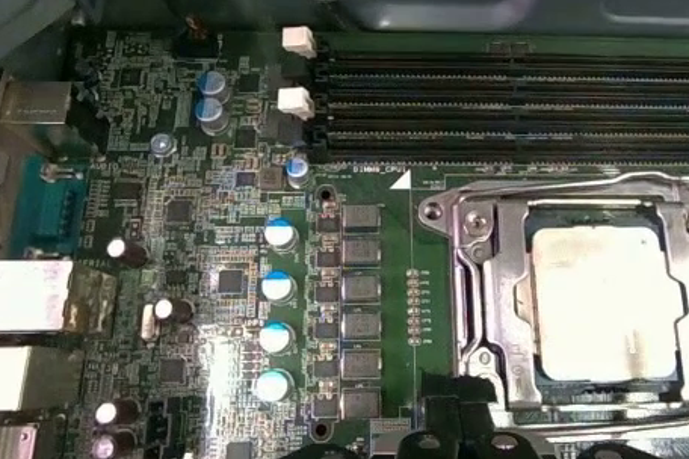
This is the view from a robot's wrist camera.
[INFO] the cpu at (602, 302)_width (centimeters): 4
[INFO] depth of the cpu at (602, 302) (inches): 7
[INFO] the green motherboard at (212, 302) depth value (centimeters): 17
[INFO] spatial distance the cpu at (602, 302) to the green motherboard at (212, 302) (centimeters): 11
